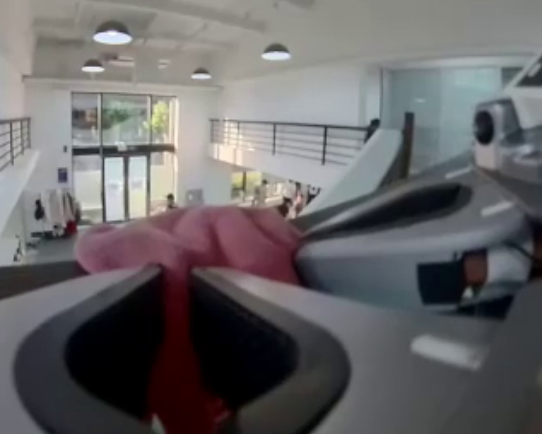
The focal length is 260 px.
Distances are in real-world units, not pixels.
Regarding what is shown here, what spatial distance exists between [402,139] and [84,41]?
24.222 ft

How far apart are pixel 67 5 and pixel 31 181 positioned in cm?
446.0

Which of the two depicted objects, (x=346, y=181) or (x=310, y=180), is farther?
(x=310, y=180)

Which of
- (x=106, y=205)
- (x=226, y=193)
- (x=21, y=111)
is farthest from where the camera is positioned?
(x=226, y=193)

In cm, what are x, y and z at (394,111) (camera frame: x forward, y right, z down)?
(552.3, 278.2, -207.3)

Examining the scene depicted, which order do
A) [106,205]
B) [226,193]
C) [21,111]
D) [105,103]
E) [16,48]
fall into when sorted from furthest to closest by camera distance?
[226,193], [106,205], [105,103], [21,111], [16,48]

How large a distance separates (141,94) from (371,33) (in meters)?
5.819

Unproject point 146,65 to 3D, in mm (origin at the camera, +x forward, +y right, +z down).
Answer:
(5034, -2858, -3643)

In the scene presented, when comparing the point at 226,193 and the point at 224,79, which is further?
the point at 226,193

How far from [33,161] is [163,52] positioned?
4.255 metres

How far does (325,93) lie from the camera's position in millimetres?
5565

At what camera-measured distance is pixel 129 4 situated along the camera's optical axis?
3.074 meters

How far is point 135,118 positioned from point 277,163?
4.075 metres

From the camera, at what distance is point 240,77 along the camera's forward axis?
6109 millimetres

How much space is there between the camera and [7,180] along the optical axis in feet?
7.636

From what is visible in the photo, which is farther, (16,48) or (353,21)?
(353,21)

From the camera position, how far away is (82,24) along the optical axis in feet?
11.402

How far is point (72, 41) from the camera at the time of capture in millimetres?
4072

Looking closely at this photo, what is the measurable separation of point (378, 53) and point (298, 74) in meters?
1.956

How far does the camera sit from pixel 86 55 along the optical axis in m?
4.410

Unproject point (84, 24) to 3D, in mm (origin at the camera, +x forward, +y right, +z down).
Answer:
(3496, -3761, -4057)

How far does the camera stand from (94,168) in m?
5.888

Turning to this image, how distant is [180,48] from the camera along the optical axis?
552.2 centimetres
